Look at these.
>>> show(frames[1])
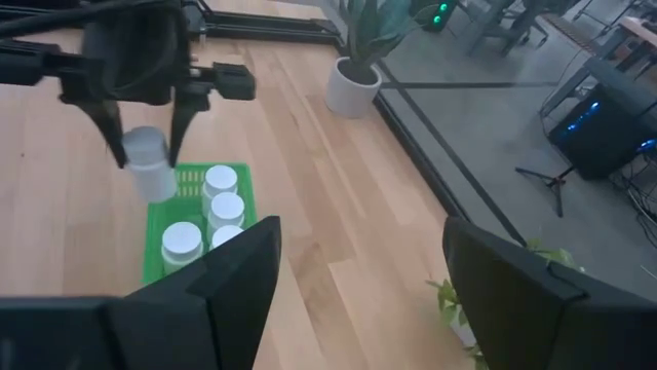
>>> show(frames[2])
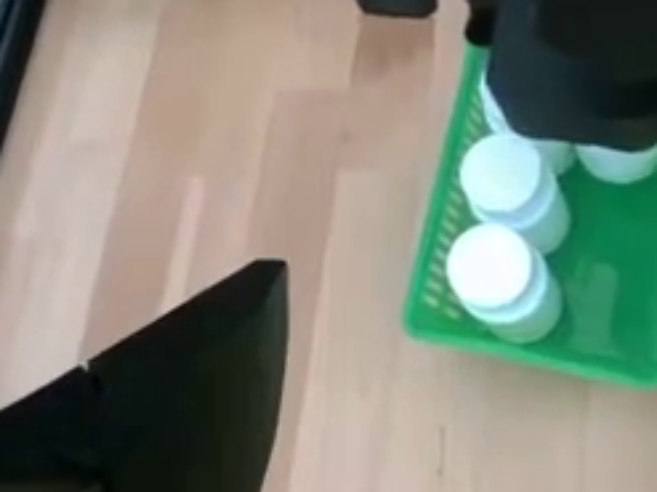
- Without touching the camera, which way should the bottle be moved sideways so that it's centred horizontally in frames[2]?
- left
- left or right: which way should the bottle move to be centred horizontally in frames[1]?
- right
